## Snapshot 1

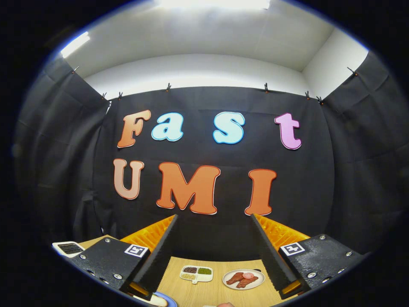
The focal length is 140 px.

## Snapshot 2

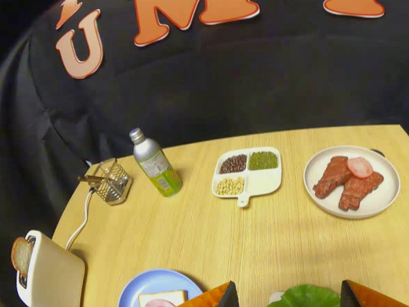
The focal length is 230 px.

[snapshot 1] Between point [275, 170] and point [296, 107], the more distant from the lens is point [296, 107].
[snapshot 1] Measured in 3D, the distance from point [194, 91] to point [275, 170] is 89.2 cm.
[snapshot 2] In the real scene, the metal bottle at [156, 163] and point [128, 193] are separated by 22.2 cm, point to point.
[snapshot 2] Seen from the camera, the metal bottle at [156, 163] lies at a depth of 50.3 cm.
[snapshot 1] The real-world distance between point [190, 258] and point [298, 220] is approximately 71.0 cm.
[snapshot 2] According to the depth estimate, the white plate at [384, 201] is 31.3 cm from the camera.
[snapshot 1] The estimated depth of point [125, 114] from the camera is 113.8 cm.
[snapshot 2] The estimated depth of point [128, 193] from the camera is 65.5 cm.
